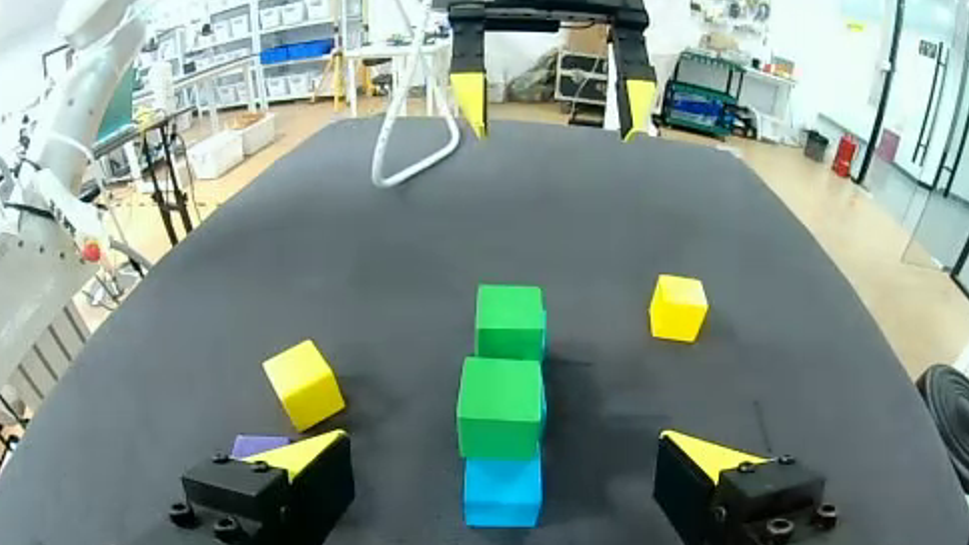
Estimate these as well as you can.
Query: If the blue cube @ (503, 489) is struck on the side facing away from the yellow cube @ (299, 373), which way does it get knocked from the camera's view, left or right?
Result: Left.
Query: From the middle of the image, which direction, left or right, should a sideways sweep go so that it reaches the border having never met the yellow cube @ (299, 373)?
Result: Right.
